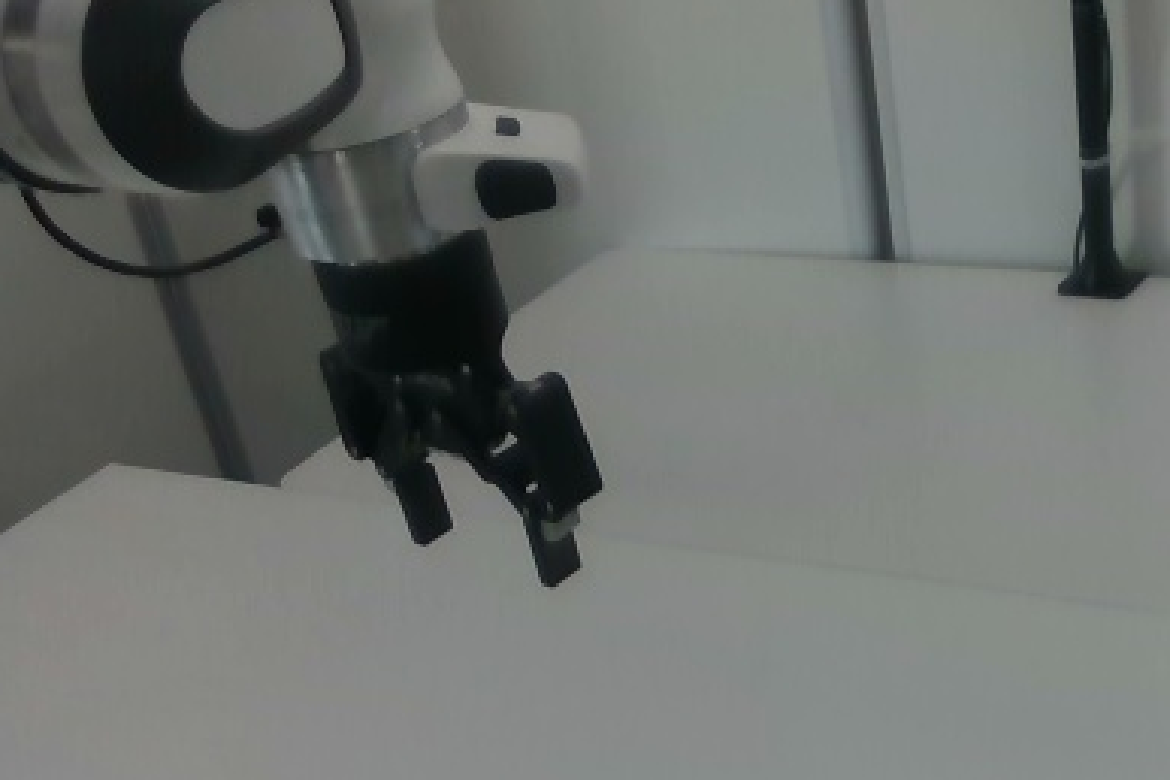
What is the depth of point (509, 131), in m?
0.770
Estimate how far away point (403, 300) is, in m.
0.776
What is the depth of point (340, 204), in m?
0.745
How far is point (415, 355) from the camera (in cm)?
79.0
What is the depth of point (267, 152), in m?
0.678
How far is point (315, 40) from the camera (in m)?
0.676
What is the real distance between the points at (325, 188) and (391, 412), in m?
0.126
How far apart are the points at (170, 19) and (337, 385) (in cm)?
25.6
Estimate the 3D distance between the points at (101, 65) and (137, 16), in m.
0.021
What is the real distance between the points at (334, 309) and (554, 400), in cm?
10.2
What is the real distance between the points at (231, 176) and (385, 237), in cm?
8.6
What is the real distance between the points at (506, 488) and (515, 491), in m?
0.006
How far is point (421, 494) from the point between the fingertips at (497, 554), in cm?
5.0
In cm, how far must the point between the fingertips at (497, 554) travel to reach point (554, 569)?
5.1
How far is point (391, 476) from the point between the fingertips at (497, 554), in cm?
6.3
